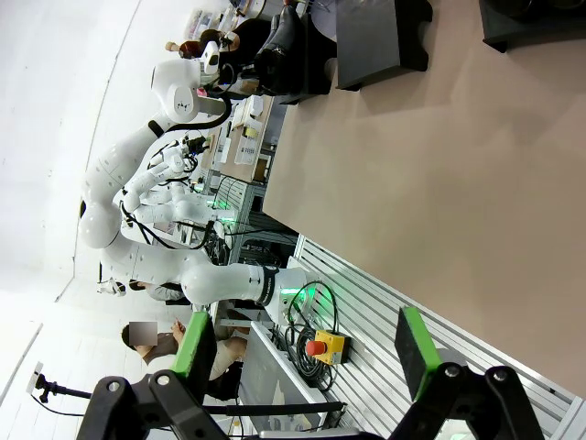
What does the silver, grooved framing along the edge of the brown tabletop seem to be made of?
Metal, probably aluminium
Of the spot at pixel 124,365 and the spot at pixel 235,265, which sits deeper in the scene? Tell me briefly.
The spot at pixel 124,365, it's more distant.
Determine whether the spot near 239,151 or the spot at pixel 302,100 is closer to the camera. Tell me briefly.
The spot at pixel 302,100 sits closer.
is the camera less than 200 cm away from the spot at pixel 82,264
No.
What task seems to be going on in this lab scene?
A gripper is being held over a mostly empty brown tabletop near a robot arm, perhaps before a manipulation task.
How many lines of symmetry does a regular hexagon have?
A regular hexagon has six lines of symmetry.
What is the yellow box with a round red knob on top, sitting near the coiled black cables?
An emergency stop button
